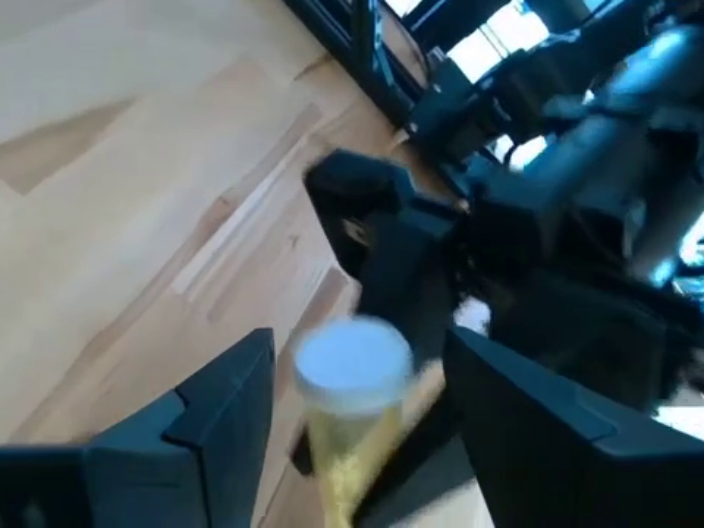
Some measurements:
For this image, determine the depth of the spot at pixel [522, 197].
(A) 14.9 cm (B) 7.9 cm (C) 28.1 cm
A
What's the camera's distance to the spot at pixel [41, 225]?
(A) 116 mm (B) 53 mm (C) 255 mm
C
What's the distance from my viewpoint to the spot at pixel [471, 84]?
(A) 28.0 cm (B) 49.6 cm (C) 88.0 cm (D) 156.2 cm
B
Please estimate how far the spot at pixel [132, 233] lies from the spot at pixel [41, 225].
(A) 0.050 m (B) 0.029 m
A
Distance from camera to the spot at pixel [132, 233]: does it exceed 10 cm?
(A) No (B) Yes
B
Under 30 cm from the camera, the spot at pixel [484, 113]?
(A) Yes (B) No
B
